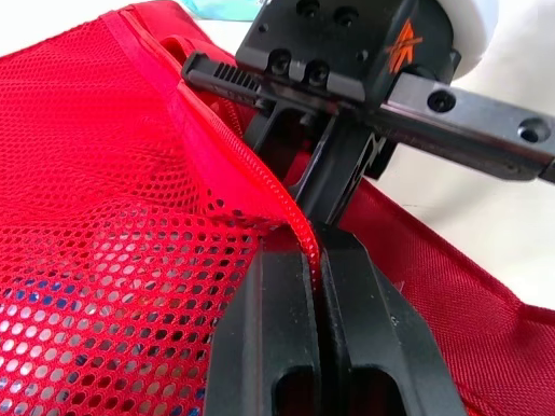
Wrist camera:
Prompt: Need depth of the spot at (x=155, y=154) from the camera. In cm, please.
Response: 15.3

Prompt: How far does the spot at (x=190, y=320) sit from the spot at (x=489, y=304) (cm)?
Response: 9.0

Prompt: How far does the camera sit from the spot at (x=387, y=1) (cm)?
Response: 9.2

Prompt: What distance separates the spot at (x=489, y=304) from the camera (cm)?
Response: 13.0

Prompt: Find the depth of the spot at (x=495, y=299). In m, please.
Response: 0.131

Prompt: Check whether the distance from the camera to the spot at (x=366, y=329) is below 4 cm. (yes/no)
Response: No

